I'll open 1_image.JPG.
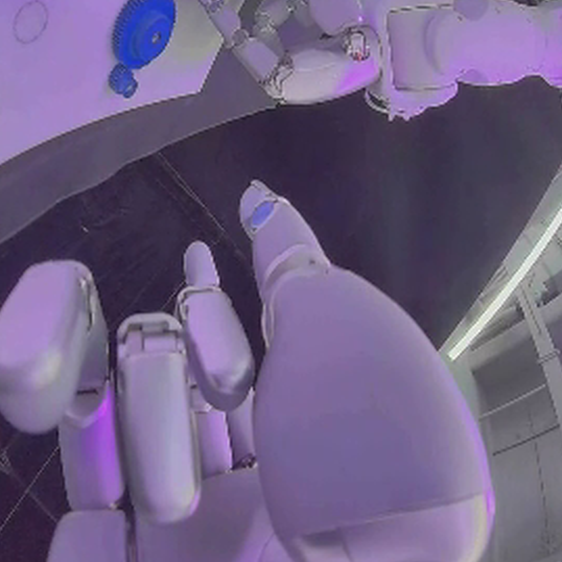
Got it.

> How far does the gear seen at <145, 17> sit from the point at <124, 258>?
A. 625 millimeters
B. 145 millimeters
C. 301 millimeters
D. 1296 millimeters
A
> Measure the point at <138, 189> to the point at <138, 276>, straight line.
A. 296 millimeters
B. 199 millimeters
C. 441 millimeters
B
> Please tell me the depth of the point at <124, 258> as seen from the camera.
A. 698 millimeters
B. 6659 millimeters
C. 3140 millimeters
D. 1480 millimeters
A
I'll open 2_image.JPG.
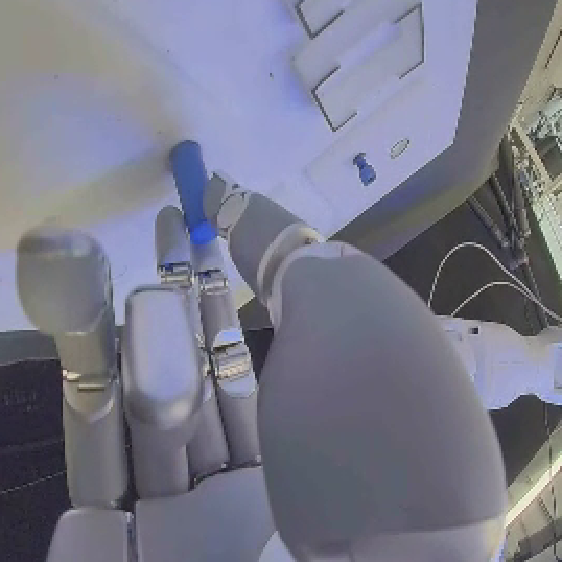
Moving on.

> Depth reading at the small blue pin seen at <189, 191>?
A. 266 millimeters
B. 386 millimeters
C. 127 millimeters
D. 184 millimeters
C
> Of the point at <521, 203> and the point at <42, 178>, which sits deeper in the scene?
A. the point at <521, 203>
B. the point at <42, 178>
A
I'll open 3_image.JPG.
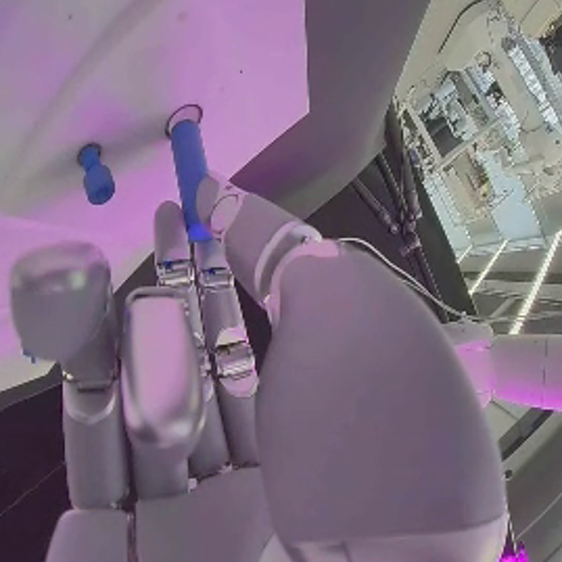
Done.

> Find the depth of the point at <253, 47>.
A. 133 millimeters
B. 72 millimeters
A
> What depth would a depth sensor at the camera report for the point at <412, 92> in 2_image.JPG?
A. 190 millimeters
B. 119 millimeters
A
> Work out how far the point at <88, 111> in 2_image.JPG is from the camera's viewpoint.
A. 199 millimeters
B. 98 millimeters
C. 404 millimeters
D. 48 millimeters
B
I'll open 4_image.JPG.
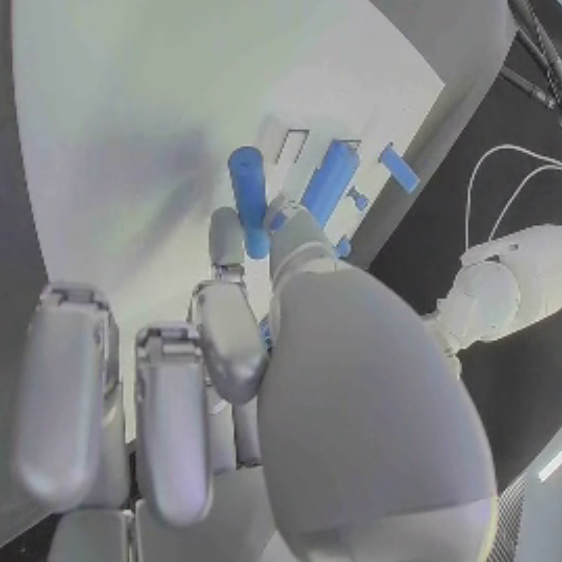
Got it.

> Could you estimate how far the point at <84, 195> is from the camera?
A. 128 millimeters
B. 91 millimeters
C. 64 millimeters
B
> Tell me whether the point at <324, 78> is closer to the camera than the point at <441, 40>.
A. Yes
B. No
A
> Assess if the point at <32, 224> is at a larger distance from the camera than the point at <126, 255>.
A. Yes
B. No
B
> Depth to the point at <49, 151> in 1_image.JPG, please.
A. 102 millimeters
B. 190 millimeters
B
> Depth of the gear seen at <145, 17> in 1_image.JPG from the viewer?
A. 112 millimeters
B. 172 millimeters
B
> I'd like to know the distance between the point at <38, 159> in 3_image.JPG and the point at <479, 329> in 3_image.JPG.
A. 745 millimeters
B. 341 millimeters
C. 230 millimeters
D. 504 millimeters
D
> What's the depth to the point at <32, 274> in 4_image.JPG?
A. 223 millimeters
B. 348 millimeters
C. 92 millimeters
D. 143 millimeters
C
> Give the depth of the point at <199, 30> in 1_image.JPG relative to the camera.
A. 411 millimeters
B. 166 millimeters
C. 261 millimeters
C
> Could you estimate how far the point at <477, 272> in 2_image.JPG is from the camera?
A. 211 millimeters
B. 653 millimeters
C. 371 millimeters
B
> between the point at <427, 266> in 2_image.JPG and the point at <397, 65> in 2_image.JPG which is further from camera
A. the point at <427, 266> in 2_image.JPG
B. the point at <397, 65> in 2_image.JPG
A
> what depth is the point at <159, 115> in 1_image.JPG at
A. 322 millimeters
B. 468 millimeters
A
